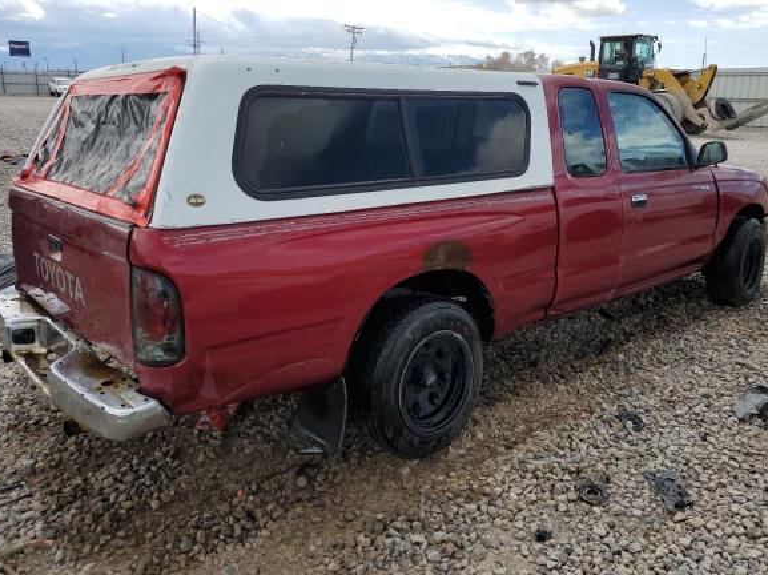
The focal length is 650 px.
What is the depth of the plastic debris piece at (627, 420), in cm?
360.4
